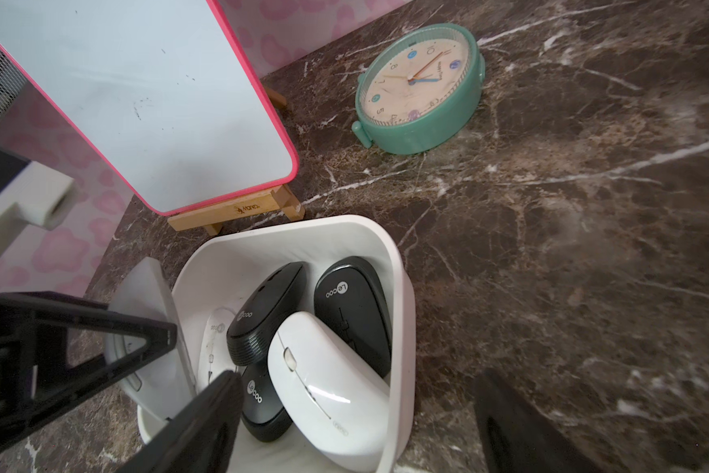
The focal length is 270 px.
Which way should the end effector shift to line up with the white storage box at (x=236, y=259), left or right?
Left.
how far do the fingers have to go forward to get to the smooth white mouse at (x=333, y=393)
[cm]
4.8 cm.
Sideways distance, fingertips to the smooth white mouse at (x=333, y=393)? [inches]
0.5 in left.
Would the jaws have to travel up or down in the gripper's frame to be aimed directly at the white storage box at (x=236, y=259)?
Down.
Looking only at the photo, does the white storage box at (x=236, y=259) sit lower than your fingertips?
Nope.
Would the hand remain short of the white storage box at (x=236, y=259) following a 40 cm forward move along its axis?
Nope.
